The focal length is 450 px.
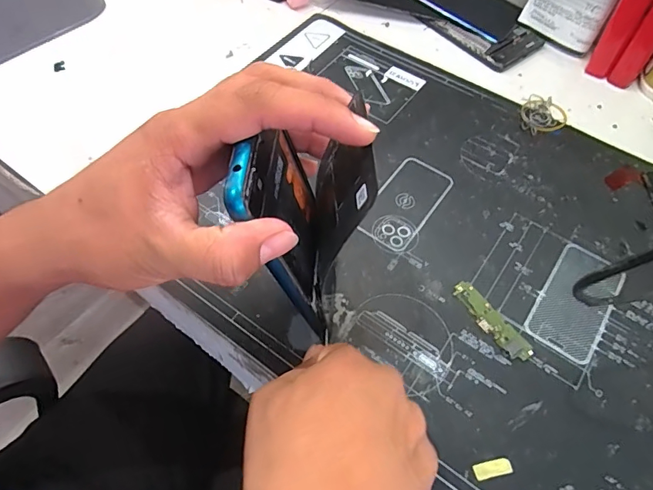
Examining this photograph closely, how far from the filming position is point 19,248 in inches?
8.10

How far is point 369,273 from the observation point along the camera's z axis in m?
0.336

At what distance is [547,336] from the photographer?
1.031ft

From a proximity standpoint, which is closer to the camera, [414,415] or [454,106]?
[414,415]

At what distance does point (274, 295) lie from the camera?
32.4cm

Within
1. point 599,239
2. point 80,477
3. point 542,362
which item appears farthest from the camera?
point 80,477

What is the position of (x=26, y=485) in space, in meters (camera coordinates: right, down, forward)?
(-0.268, 0.215, 0.405)

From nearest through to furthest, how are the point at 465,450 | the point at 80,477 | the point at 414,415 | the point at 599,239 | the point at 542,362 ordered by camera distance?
the point at 414,415
the point at 465,450
the point at 542,362
the point at 599,239
the point at 80,477

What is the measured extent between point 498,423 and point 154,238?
23.3 centimetres

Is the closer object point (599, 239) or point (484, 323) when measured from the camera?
point (484, 323)

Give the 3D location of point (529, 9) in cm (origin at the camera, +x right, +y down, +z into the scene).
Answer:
(21.6, -25.1, 48.2)

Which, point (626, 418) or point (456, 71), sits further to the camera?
point (456, 71)

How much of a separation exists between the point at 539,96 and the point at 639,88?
0.108 meters

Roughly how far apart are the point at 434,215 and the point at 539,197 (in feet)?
0.304

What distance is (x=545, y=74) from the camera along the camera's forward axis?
464 mm

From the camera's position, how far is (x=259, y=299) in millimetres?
323

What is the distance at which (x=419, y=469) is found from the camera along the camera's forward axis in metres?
0.210

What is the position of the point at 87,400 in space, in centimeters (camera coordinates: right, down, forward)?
(-25.4, 16.5, 48.1)

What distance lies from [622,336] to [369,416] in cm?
21.6

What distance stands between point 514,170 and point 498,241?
0.258 feet

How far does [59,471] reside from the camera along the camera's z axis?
1.379 feet

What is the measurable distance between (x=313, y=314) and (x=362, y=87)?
0.863 ft

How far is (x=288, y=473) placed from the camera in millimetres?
186
